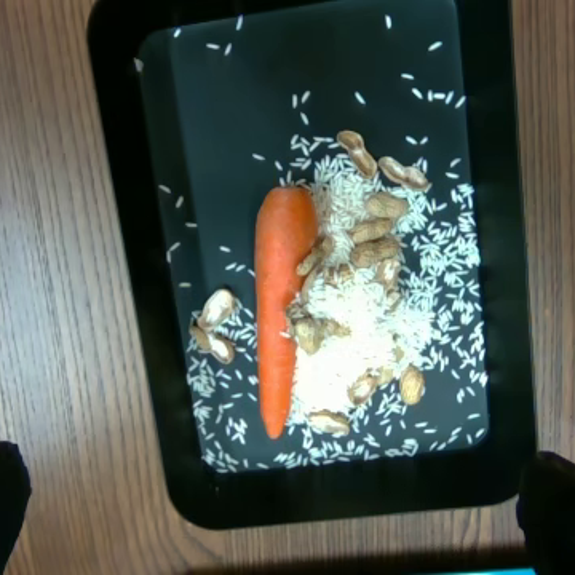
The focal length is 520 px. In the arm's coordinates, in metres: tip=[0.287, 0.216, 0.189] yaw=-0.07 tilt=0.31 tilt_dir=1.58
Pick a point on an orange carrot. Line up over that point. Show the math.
Orange carrot: pixel (278, 304)
Where the gripper would land: (282, 307)
Offset right in the image ~ -0.002 m
Offset up in the image ~ 0.001 m
Image right, in the arm's axes = (cos(yaw), sin(yaw)) = (cos(-0.07), sin(-0.07)) = (0.998, -0.070)
Image up, in the arm's axes = (-sin(yaw), cos(yaw)) = (0.070, 0.998)
Move = offset right * image right + offset up * image up = -0.002 * (0.998, -0.070) + 0.001 * (0.070, 0.998) = (-0.002, 0.001) m
Goal = tip + move = (0.287, 0.216) + (-0.002, 0.001) = (0.285, 0.217) m
Distance to move = sqrt((-0.002)**2 + 0.001**2) = 0.002 m
Lined up to begin with (within 0.02 m)? 0.002 < 0.02, so yes
